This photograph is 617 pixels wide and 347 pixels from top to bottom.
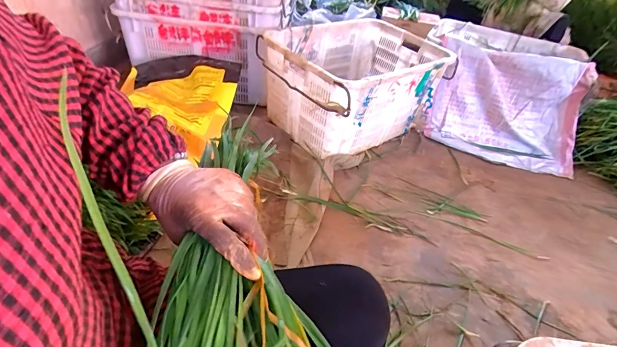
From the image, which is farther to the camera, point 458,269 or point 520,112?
point 520,112

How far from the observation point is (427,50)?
1562mm

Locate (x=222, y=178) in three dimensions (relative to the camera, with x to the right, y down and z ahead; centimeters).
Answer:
(-9.2, 0.5, 36.7)

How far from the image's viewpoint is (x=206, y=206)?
0.338 m

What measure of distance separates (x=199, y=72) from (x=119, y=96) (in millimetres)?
1063

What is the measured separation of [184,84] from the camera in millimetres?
1348

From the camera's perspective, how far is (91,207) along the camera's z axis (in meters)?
0.254

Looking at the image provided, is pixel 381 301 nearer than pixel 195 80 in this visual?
Yes

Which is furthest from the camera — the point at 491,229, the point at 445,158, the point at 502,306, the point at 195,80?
the point at 445,158

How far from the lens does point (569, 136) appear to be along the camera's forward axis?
4.943ft

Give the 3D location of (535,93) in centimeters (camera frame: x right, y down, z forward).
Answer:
(99.1, -35.1, 150.7)

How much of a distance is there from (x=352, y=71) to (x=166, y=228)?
5.041ft

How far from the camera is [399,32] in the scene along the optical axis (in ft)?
5.292

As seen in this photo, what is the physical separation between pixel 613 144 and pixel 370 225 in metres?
1.272

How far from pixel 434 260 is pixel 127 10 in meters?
1.470

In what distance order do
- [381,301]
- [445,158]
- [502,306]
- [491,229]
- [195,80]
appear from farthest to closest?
[445,158] → [195,80] → [491,229] → [502,306] → [381,301]

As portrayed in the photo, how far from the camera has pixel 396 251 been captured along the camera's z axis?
3.452 ft

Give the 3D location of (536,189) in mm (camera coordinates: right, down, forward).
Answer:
(924, 65, 1398)

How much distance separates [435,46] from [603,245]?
0.982m

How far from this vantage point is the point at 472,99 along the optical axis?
160.4cm

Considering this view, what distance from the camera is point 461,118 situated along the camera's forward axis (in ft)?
5.395

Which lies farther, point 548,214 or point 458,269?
point 548,214

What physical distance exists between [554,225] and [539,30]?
4.627ft
